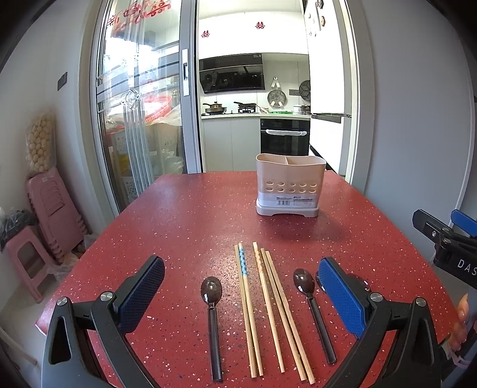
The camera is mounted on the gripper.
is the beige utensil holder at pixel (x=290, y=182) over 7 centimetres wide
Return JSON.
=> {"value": true}
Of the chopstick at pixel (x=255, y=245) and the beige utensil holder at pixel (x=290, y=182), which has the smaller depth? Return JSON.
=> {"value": "chopstick"}
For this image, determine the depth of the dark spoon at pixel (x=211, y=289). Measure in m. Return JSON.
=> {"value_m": 0.251}
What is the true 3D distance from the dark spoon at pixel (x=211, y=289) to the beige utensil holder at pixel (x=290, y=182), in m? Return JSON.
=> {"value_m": 0.266}
